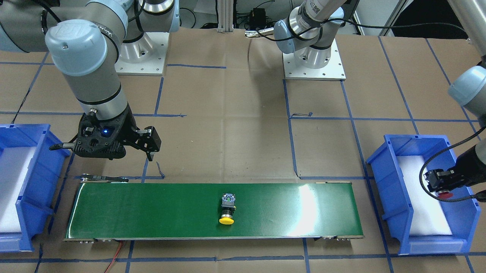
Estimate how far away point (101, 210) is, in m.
0.717
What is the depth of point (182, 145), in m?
0.906
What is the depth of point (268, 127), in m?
0.955
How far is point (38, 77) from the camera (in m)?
1.030
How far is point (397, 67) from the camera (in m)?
1.150
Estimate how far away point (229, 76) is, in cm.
107.2
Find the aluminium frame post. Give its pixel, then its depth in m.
(225, 7), 1.089 m
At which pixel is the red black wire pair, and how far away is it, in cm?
(121, 243), 73.6 cm
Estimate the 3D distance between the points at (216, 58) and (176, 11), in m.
0.252
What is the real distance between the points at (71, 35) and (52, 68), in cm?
86.3
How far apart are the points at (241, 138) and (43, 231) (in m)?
0.642
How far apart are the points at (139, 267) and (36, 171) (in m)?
0.387
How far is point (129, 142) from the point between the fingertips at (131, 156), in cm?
8.6
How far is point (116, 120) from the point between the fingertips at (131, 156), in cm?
16.3
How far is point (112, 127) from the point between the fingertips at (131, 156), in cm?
16.8
